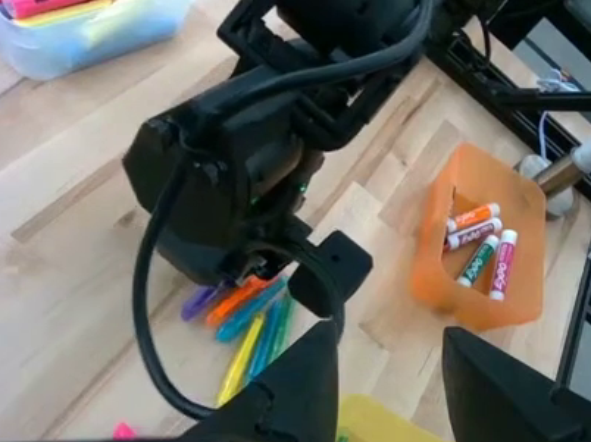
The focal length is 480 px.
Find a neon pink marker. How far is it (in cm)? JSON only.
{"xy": [510, 237], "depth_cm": 57.3}
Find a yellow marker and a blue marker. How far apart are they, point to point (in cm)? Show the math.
Yellow marker: pixel (241, 359), depth ≈ 38.4 cm
Blue marker: pixel (233, 329), depth ≈ 39.2 cm
Gap in the image plane ≈ 2.4 cm
Depth gap = 39.2 - 38.4 = 0.8 cm
Distance = sqrt(gap in the image plane^2 + depth gap^2) = sqrt(2.4^2 + 0.8^2) = 2.5 cm
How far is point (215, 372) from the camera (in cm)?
37.7
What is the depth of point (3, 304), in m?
0.331
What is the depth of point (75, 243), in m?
0.369
